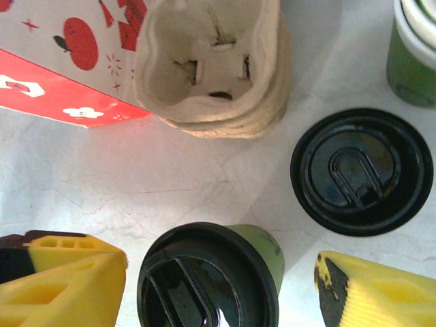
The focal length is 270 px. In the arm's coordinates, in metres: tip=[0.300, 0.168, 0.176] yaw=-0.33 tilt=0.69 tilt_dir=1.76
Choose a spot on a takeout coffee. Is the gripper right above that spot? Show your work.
Takeout coffee: at (205, 279)
Spot straight below the gripper: (287, 224)
Error right in the picture ≈ -0.026 m
Error up in the picture ≈ -0.020 m
Picture right, in the arm's axes = (cos(yaw), sin(yaw)) = (cos(-0.33), sin(-0.33)) = (0.946, -0.324)
Picture up, in the arm's axes = (-sin(yaw), cos(yaw)) = (0.324, 0.946)
Move = error right · picture right + error up · picture up = -0.026 · (0.946, -0.324) + (-0.020) · (0.324, 0.946) = (-0.031, -0.010) m
New position = tip + move = (0.300, 0.168) + (-0.031, -0.010) = (0.269, 0.158) m
Length of the move = √((-0.031)² + (-0.010)²) = 0.033 m
Lined up (within 0.02 m)? 0.033 ≥ 0.02, so no
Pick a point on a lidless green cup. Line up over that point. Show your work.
Lidless green cup: at (412, 47)
Spot straight below the gripper: (287, 224)
Error right in the picture ≈ 0.079 m
Error up in the picture ≈ 0.095 m
Picture right, in the arm's axes = (cos(yaw), sin(yaw)) = (cos(-0.33), sin(-0.33)) = (0.946, -0.324)
Picture up, in the arm's axes = (-sin(yaw), cos(yaw)) = (0.324, 0.946)
Move = error right · picture right + error up · picture up = 0.079 · (0.946, -0.324) + 0.095 · (0.324, 0.946) = (0.106, 0.064) m
New position = tip + move = (0.300, 0.168) + (0.106, 0.064) = (0.406, 0.232) m
Length of the move = √(0.106² + 0.064²) = 0.124 m
Lined up to begin with (within 0.02 m)? 0.124 ≥ 0.02, so no
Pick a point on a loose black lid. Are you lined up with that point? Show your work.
Loose black lid: at (361, 171)
Spot straight below the gripper: (287, 224)
Error right in the picture ≈ 0.059 m
Error up in the picture ≈ 0.043 m
Picture right, in the arm's axes = (cos(yaw), sin(yaw)) = (cos(-0.33), sin(-0.33)) = (0.946, -0.324)
Picture up, in the arm's axes = (-sin(yaw), cos(yaw)) = (0.324, 0.946)
Move = error right · picture right + error up · picture up = 0.059 · (0.946, -0.324) + 0.043 · (0.324, 0.946) = (0.070, 0.022) m
New position = tip + move = (0.300, 0.168) + (0.070, 0.022) = (0.370, 0.190) m
Length of the move = √(0.070² + 0.022²) = 0.073 m
Lined up (within 0.02 m)? 0.073 ≥ 0.02, so no
